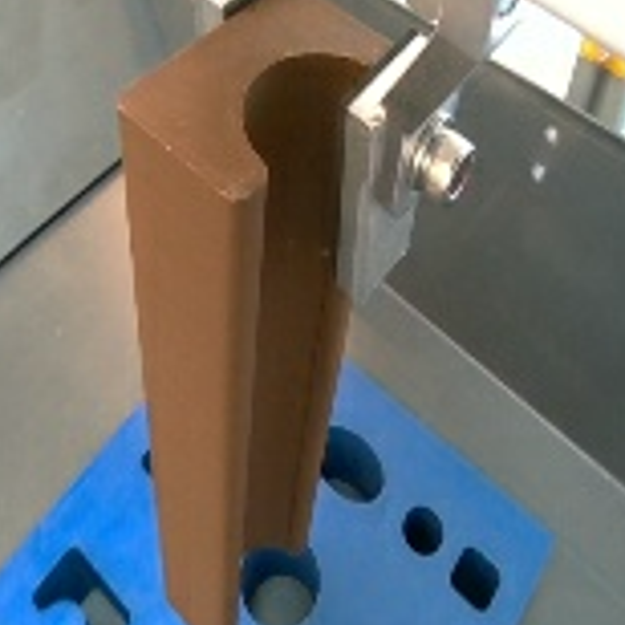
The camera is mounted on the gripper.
1. How far into the scene is the spot at (213, 156), counting from the camera?
0.11 m
2. How much is the distance from the spot at (509, 346) to the spot at (213, 156)?
0.38 m
3. Tell me if the spot at (14, 127) is nearer to the camera than 0.3 m.
No
4. The spot at (196, 127) vs the spot at (549, 448), which is nearer the lens?
The spot at (196, 127)
